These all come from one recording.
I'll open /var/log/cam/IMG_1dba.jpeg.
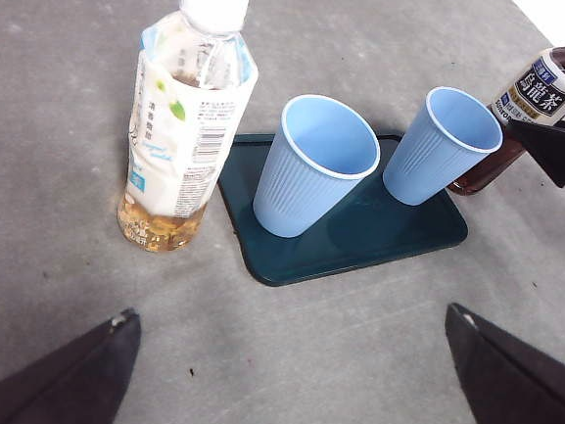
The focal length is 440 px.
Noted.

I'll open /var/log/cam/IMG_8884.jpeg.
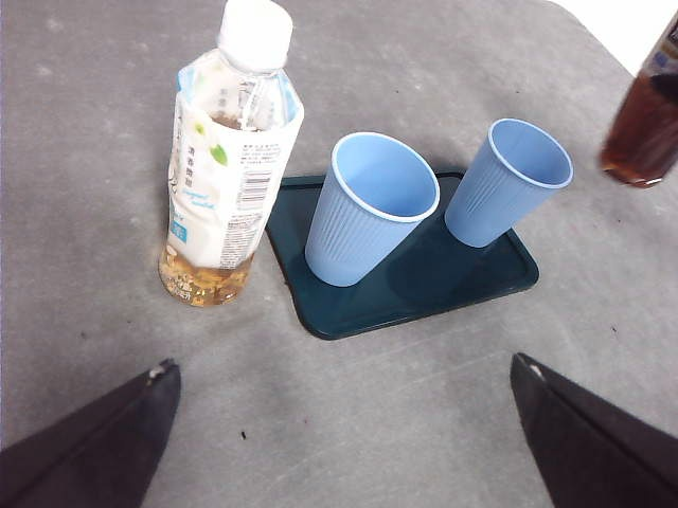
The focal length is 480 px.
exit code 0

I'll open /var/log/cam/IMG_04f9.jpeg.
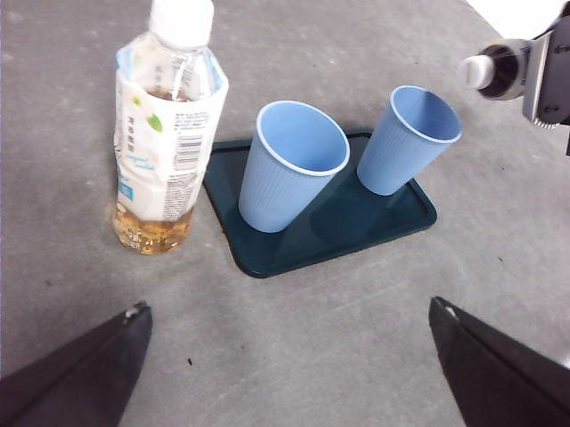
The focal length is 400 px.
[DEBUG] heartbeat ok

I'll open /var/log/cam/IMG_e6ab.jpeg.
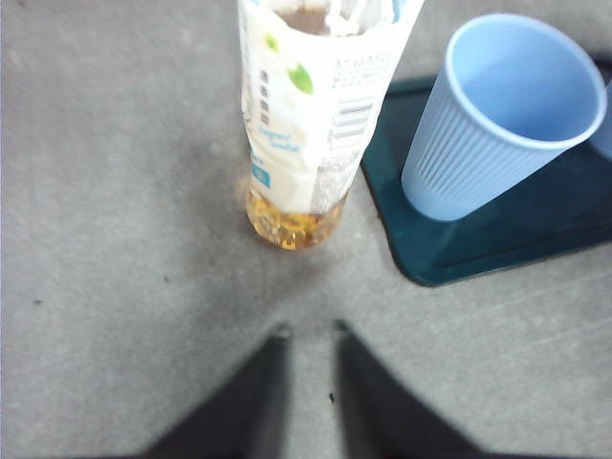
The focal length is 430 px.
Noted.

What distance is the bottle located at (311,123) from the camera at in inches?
Approx. 6.5 inches
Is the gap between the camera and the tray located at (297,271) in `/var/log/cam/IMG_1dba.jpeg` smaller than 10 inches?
No
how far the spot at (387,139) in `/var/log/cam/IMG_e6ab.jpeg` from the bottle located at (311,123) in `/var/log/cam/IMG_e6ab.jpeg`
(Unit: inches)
Approx. 6.8 inches
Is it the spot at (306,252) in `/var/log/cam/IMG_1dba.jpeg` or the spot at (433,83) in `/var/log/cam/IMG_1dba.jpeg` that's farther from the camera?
The spot at (433,83) in `/var/log/cam/IMG_1dba.jpeg`
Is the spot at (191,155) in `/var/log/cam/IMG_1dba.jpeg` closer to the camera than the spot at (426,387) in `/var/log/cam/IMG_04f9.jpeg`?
Yes
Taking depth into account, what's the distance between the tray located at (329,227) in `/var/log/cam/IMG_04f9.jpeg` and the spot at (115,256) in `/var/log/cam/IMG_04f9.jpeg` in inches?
Approx. 8.3 inches
